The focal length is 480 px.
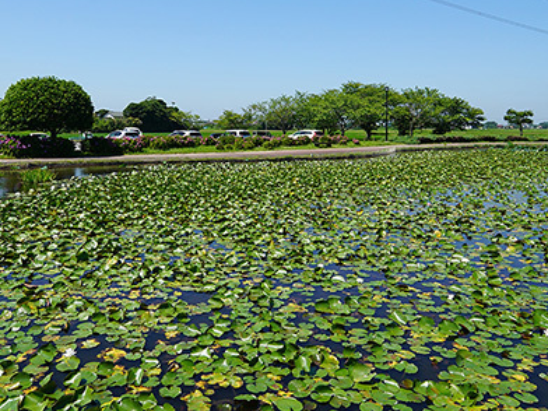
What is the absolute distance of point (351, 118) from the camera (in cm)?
5980

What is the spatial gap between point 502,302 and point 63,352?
473cm

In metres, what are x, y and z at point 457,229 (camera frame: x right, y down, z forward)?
(3.42, 0.45, 9.44)

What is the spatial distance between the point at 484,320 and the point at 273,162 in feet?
67.1

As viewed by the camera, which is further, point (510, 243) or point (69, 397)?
point (510, 243)

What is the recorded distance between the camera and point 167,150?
1321 inches

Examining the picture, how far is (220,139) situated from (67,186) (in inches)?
930

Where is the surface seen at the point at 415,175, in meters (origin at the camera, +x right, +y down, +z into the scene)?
(5.31, -1.16, 18.78)

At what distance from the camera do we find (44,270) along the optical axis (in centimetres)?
622

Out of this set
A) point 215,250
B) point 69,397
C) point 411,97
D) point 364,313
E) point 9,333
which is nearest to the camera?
point 69,397

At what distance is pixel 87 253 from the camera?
6.86 metres

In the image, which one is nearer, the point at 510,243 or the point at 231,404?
the point at 231,404

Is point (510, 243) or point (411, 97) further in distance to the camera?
point (411, 97)

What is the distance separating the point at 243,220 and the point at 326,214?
79.6 inches

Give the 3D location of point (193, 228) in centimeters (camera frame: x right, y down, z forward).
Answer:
(-153, 44, 894)

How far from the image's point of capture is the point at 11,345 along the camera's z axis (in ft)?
13.6

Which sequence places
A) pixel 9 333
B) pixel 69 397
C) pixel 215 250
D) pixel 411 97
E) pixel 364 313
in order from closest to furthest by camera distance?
pixel 69 397 → pixel 9 333 → pixel 364 313 → pixel 215 250 → pixel 411 97

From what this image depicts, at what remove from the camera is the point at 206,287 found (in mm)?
5767

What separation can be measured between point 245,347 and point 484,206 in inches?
380

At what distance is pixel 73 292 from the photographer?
5.52 m

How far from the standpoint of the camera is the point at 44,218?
9.49 meters

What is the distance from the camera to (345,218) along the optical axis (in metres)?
10.2

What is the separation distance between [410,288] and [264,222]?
13.0ft
